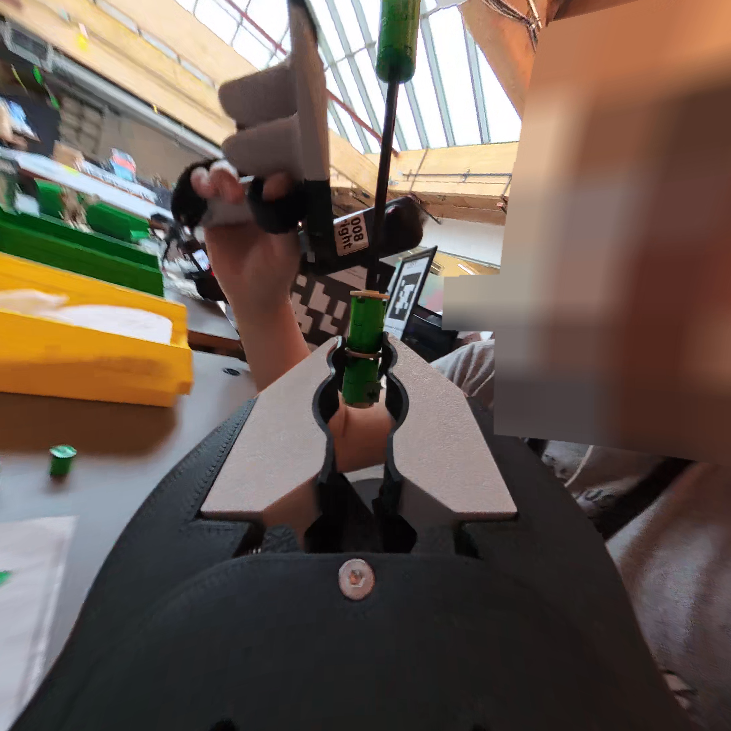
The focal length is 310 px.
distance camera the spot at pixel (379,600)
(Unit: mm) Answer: Approx. 48 mm
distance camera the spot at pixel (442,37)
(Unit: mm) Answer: Approx. 4511 mm
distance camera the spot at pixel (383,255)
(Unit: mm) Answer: Approx. 280 mm
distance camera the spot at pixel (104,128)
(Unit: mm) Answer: Approx. 4943 mm
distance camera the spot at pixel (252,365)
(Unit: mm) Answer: Approx. 303 mm
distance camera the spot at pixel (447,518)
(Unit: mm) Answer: Approx. 64 mm
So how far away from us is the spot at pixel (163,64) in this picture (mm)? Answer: Approx. 4855 mm
